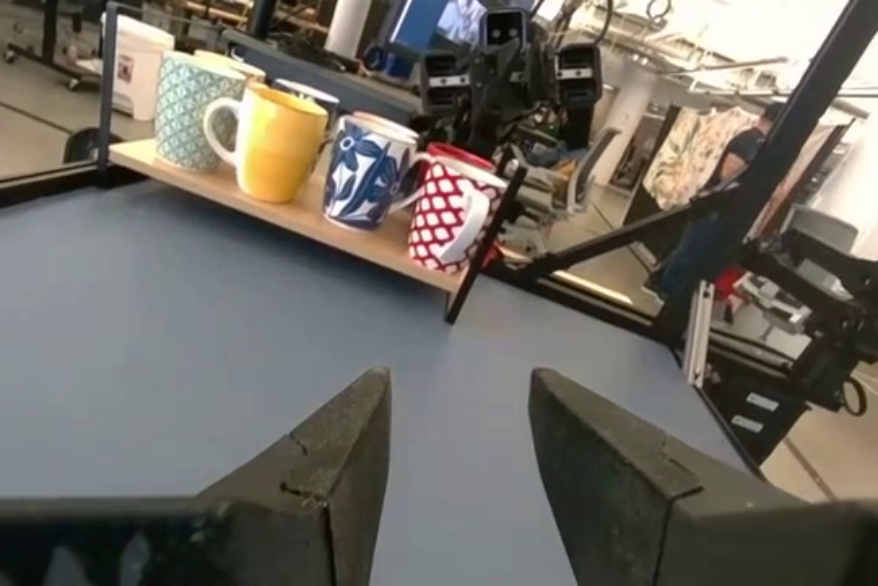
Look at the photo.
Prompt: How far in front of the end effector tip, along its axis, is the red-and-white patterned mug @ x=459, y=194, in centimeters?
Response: 41.6

